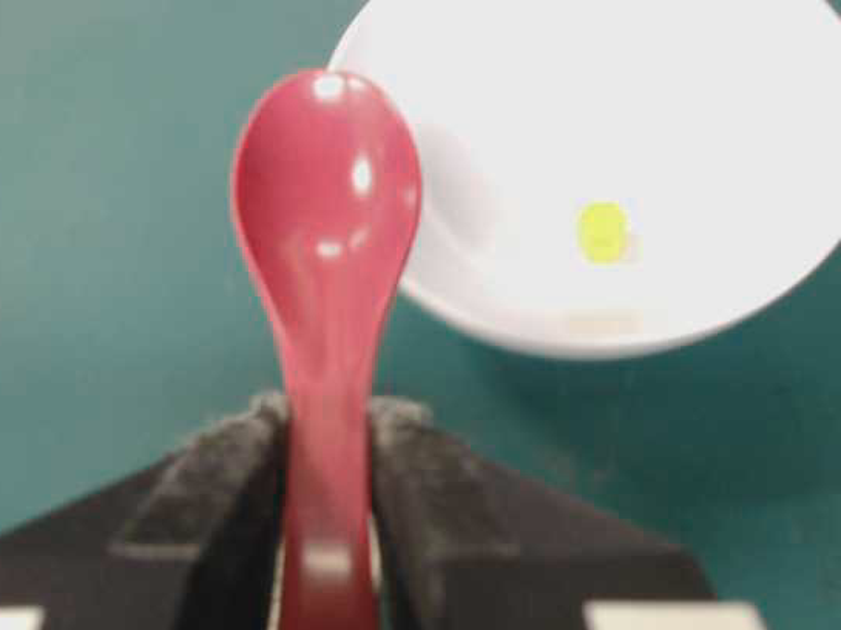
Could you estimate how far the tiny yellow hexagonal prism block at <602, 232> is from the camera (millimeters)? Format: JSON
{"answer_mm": 311}
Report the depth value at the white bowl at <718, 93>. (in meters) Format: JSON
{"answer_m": 0.33}
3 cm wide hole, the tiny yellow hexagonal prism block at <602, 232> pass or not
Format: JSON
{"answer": true}
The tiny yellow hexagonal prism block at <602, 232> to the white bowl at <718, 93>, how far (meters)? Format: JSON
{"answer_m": 0.07}
